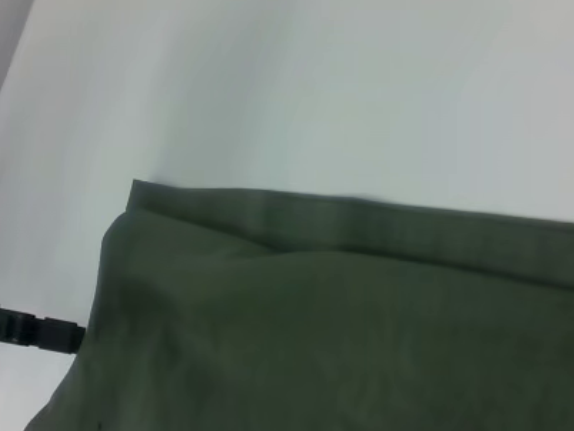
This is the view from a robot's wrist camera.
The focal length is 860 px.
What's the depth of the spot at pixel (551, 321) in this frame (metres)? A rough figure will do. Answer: 0.29 m.
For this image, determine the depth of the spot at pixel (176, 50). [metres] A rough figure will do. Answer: 0.60 m.
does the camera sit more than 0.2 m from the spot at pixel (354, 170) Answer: Yes.
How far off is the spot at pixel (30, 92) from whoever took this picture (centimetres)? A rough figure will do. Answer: 80 cm.
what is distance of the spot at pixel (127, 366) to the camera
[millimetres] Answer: 475 mm.
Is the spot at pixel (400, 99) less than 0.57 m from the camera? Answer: Yes.
